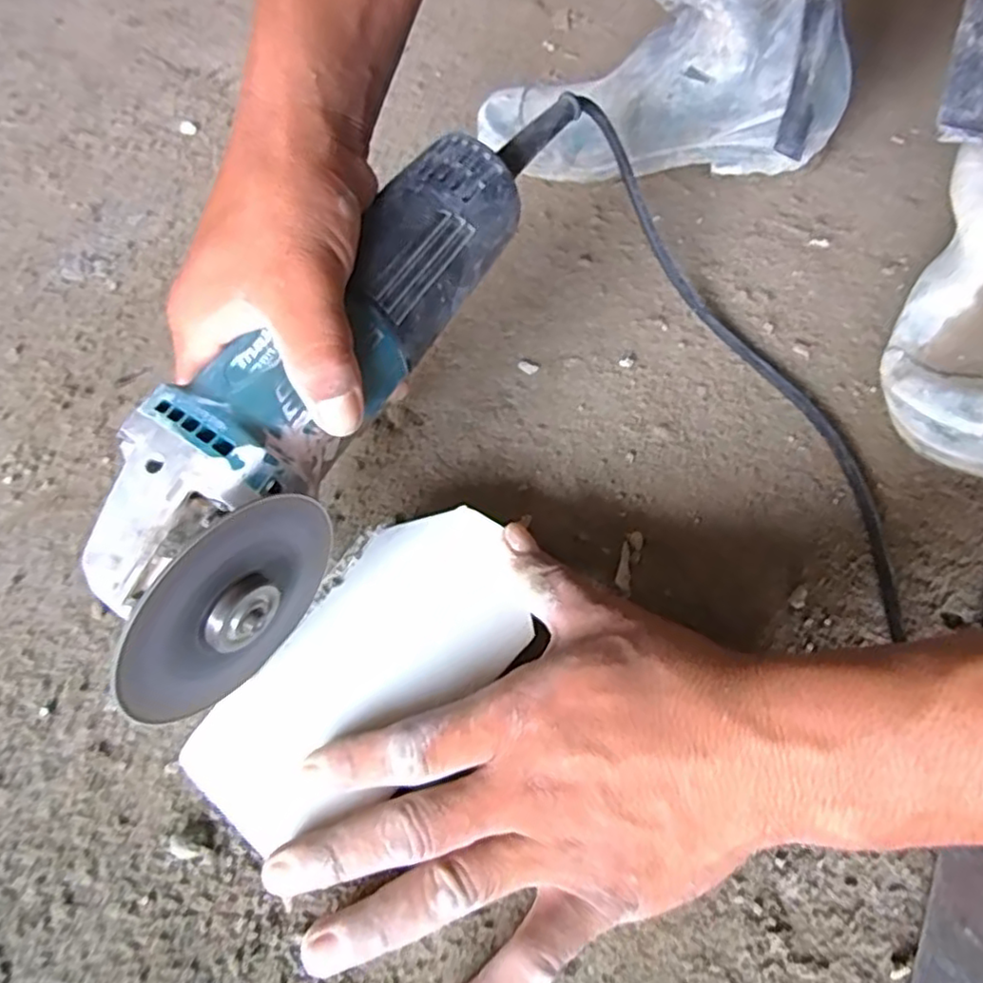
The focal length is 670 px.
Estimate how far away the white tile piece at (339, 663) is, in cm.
28.6
